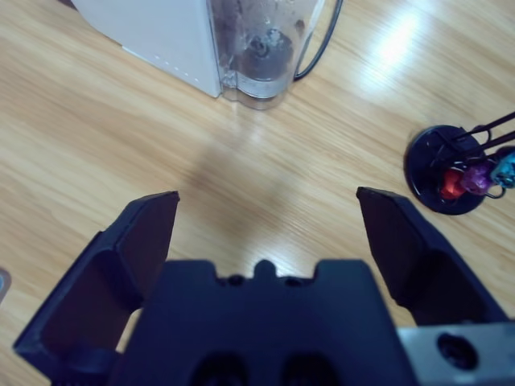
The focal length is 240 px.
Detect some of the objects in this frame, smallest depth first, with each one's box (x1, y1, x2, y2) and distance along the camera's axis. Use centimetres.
- white coffee machine: [72, 0, 325, 109], 18.9 cm
- purple ornament: [460, 162, 494, 195], 21.9 cm
- red ornament: [440, 169, 466, 200], 24.9 cm
- black cable: [294, 0, 344, 81], 28.0 cm
- black metal stand: [404, 112, 515, 215], 28.3 cm

